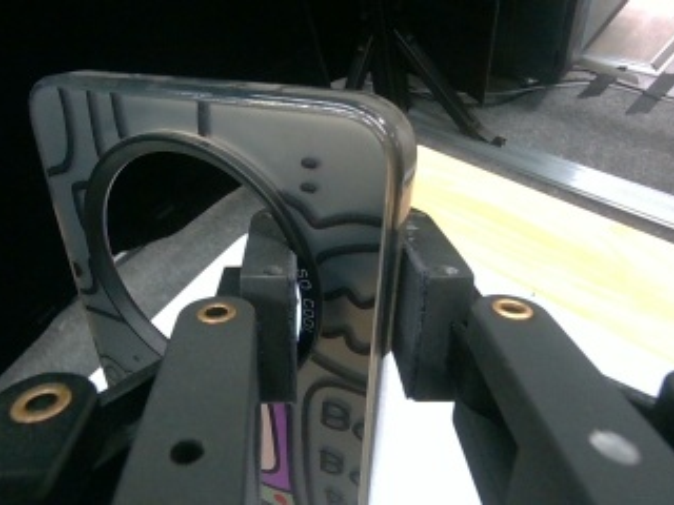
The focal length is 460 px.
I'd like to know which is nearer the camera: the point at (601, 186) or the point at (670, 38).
The point at (601, 186).
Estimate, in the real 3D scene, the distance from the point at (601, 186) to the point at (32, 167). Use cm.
Approx. 132.7 centimeters.
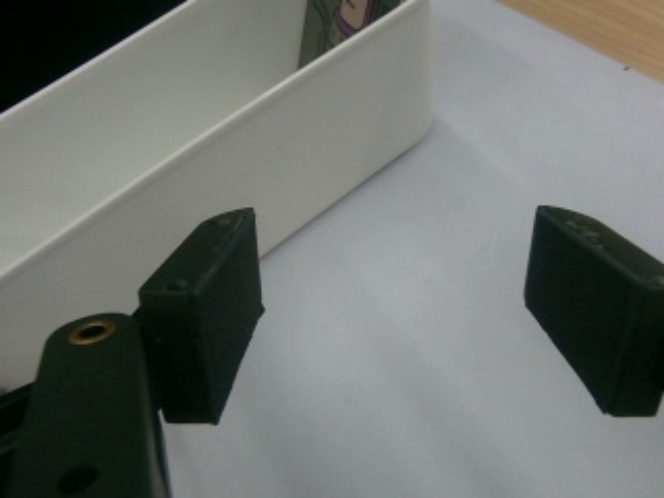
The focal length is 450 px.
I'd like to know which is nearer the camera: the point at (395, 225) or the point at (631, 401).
The point at (631, 401).
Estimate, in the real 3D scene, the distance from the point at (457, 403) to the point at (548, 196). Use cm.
Approx. 12.1 centimeters.
